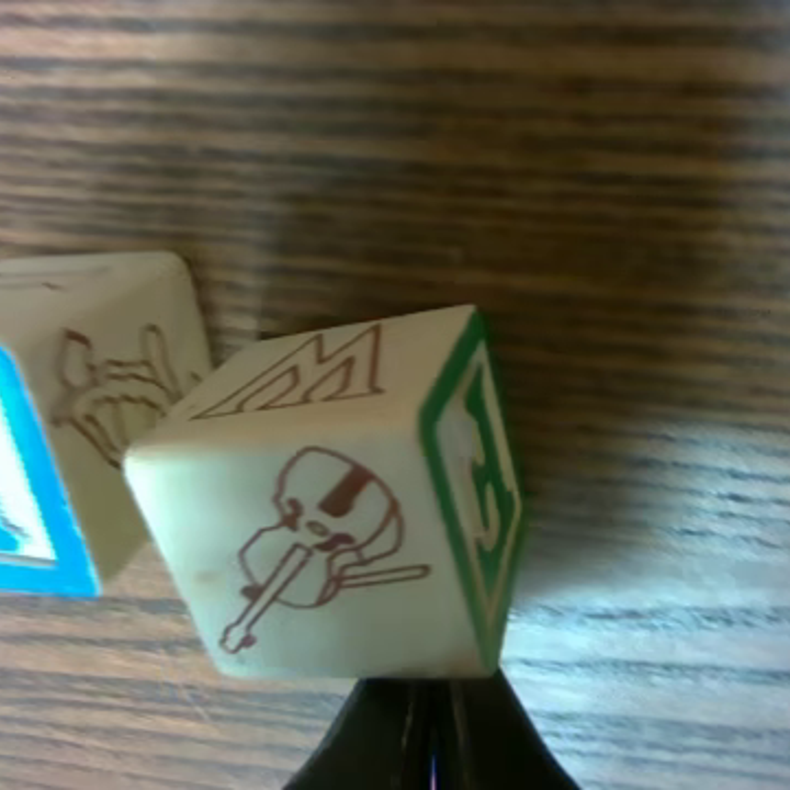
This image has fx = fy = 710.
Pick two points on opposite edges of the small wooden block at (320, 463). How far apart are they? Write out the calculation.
Actual size: about 3.8 cm
Endpoints: (298, 337), (357, 676)
Size in the image = sqrt((357 - 298)^2 + (676 - 337)^2) = 344 px
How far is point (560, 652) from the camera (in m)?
0.104
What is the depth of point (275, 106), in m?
0.079
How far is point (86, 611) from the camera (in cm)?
12.5
